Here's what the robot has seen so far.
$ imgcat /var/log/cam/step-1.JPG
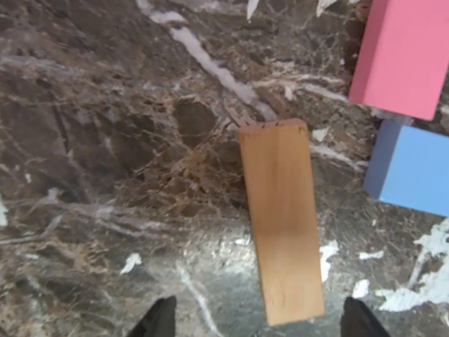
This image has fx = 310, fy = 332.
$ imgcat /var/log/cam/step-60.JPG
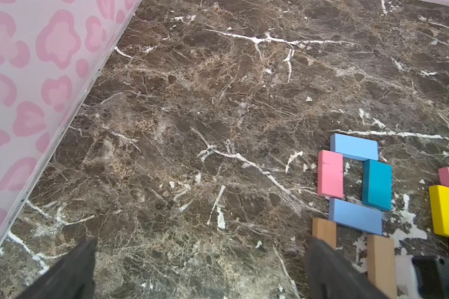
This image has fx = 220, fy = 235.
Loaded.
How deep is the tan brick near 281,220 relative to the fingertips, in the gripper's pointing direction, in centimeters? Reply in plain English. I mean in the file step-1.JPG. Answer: 2.8 centimeters from the fingertips.
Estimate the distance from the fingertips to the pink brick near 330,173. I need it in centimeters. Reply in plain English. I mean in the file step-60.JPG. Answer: I estimate 28.7 centimeters.
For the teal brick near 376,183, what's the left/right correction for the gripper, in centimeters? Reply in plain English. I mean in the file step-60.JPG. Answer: Best guess: 24.6 centimeters right.
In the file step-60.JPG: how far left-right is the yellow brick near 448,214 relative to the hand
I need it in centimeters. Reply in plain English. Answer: 32.7 centimeters right, more or less.
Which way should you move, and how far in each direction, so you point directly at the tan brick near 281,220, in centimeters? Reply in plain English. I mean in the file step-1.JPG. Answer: Shift 0.8 centimeters right and 1.2 centimeters up.
